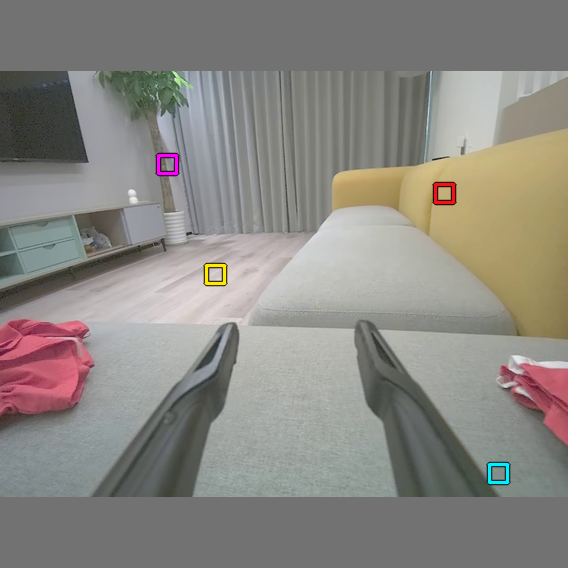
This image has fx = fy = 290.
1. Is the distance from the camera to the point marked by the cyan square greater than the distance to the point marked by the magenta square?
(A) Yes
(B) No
(B) No
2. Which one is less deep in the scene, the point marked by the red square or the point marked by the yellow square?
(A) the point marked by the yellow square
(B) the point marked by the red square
(B) the point marked by the red square
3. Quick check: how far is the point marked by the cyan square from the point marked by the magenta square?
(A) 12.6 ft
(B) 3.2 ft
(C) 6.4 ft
(A) 12.6 ft
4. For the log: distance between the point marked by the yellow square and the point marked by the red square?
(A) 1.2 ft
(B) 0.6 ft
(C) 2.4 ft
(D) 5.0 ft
(D) 5.0 ft
